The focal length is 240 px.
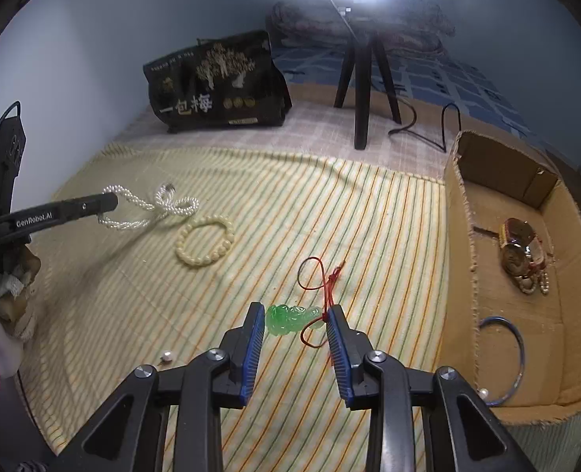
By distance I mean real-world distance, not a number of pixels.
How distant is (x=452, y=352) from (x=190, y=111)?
1.461ft

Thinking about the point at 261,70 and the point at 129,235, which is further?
the point at 261,70

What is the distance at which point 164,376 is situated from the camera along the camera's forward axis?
6.3cm

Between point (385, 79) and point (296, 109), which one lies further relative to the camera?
point (296, 109)

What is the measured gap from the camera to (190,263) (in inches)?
7.94

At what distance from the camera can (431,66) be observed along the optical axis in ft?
2.076

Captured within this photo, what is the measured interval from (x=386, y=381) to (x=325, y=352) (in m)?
0.098

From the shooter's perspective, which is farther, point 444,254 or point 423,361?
point 444,254

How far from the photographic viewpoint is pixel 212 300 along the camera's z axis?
7.18 inches

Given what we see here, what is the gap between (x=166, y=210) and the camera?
9.76 inches

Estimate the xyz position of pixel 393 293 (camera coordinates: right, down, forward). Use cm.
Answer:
(7.8, 4.3, 16.8)

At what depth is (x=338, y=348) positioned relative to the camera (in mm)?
81

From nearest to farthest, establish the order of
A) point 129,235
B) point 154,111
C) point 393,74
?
point 129,235 → point 154,111 → point 393,74

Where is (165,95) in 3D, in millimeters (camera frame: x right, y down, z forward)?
(-213, -243, 323)

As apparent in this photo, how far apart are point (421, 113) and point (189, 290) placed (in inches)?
17.08

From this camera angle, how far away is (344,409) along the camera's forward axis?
0.410 feet

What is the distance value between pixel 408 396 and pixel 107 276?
0.282 metres

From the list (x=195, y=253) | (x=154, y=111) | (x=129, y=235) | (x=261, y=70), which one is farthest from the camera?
(x=154, y=111)

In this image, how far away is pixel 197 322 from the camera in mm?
172

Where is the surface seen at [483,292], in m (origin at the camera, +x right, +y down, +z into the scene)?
(0.160, 0.045, 0.150)

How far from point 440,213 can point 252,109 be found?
282 mm

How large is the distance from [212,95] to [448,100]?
52.0cm

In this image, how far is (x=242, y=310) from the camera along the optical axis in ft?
0.574
